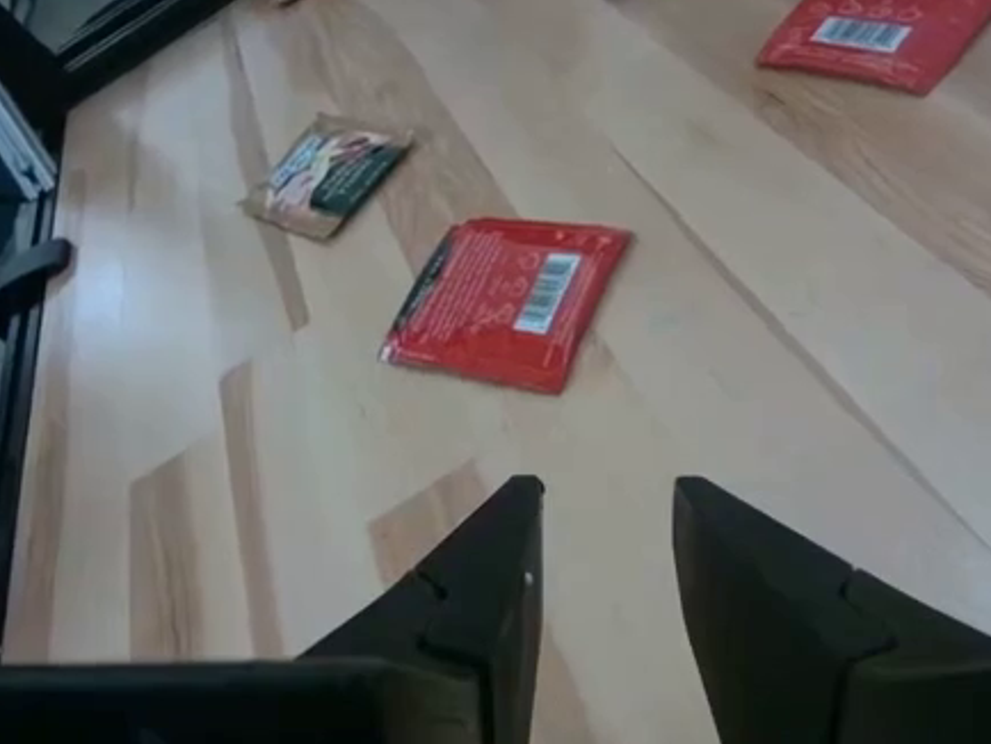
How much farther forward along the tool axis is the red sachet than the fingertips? 14.1 centimetres
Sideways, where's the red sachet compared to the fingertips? 2.1 centimetres left
